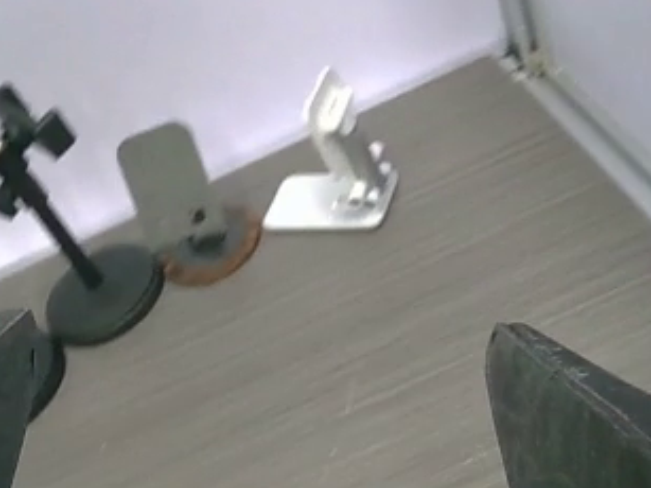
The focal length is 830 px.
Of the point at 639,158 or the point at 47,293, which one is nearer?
the point at 639,158

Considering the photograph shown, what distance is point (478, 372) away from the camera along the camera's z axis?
1.773 feet

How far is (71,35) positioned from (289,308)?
318 millimetres

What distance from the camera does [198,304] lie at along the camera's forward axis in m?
0.679

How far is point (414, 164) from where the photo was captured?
0.712m

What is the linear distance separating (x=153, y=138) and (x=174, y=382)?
192 millimetres

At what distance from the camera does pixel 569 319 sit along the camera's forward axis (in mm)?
546

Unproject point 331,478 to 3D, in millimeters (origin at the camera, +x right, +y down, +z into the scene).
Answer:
(3, 146, 519)

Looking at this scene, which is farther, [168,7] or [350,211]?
[168,7]

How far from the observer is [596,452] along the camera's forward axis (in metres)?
0.102

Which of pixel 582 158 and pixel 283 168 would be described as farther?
pixel 283 168

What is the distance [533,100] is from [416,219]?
0.157m

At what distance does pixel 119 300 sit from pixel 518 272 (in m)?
0.324

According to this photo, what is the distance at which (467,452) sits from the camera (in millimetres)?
501

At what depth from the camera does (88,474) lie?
58.6 centimetres

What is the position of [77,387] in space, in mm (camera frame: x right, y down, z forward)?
(-200, 115, 655)

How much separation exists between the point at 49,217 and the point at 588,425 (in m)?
0.603

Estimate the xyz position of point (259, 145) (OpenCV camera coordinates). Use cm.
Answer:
(-6.6, -9.8, 82.2)

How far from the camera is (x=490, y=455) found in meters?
0.496

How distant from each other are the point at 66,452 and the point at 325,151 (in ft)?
0.975

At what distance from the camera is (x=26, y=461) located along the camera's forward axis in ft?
2.015

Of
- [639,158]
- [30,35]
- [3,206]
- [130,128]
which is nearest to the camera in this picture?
[3,206]

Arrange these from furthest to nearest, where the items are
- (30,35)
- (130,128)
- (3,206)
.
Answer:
(130,128) → (30,35) → (3,206)
